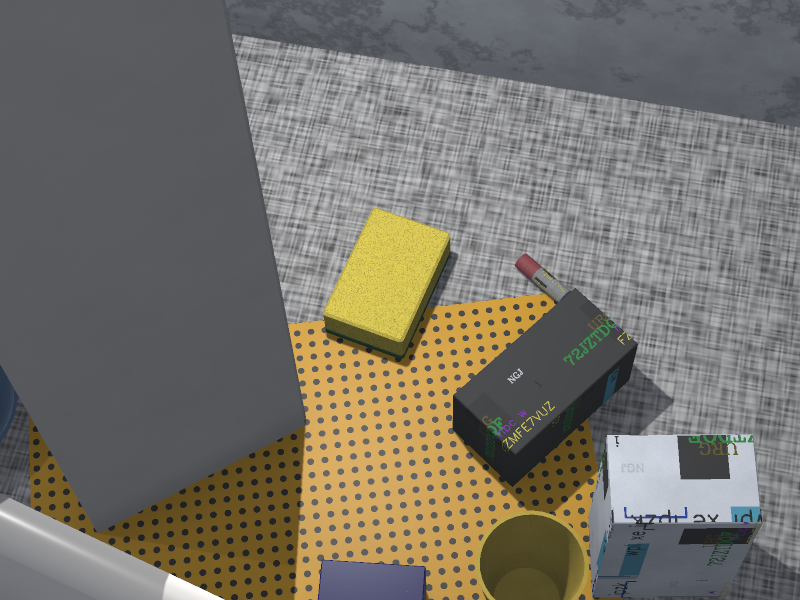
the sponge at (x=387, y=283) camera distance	1.31 m.
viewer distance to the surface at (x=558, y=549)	1.19 m.
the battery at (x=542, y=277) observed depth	1.33 m.
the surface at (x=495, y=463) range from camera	1.26 m.
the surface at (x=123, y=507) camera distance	1.24 m.
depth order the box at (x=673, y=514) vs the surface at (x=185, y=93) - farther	The box at (x=673, y=514).
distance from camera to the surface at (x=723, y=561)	1.14 m.
